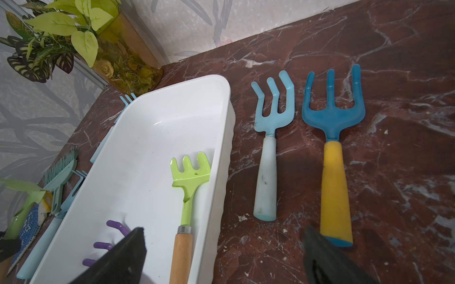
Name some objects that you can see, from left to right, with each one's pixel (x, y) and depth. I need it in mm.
teal brush: [54, 178], 463 mm
green leafy plant: [59, 30], 295 mm
purple garden fork: [88, 262], 255 mm
glass vase: [123, 59], 432 mm
white plastic tray: [129, 182], 320 mm
green fork wooden handle: [181, 264], 189 mm
light blue garden fork: [265, 208], 180 mm

